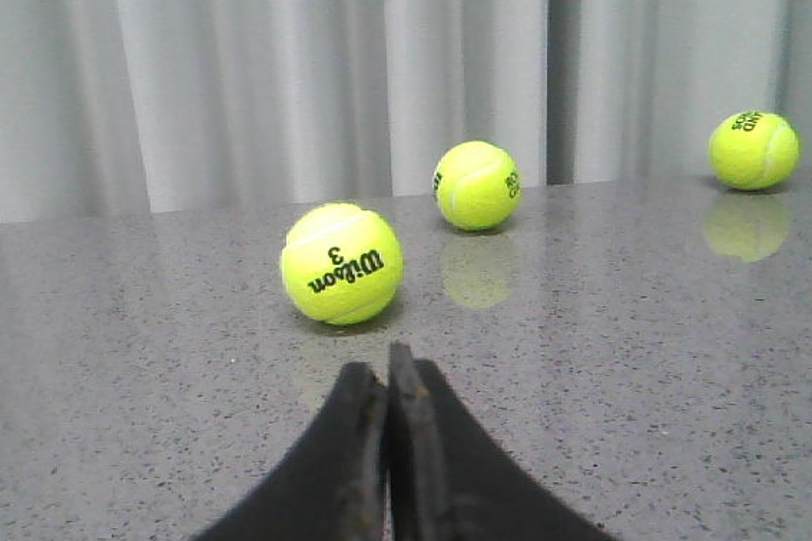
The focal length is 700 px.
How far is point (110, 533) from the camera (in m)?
0.25
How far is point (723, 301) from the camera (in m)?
0.40
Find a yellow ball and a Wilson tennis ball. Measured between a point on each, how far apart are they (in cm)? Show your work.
Yellow ball: pixel (341, 261), depth ≈ 36.8 cm
Wilson tennis ball: pixel (754, 149), depth ≈ 57.2 cm
Offset in the image plane ≈ 33.2 cm
Depth offset = 57.2 - 36.8 = 20.4 cm
Distance = √(offset in the image plane² + depth offset²) = √(33.2² + 20.4²) = 39.0 cm
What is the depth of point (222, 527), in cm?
6.9
